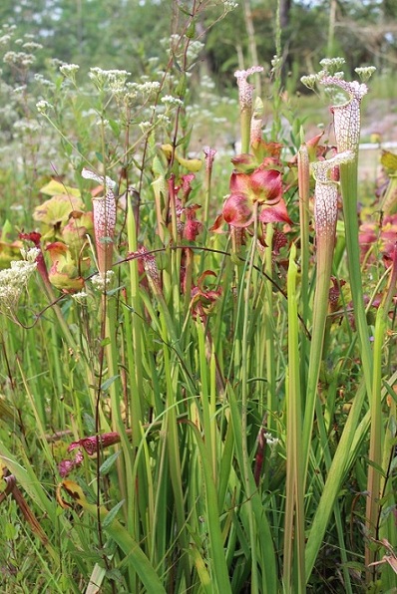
Operator: Taking depth into account, what's the distance between the white pitcher plant tube at (x=103, y=220) and the white flower cluster at (x=109, y=79)?
Options: 1.4 ft | 0.8 ft | 0.2 ft | 0.4 ft
Robot: 0.8 ft
Operator: What's the end-to-end length of the white flower cluster at (x=109, y=79)?
Options: 0.2 ft | 0.1 ft
Robot: 0.2 ft
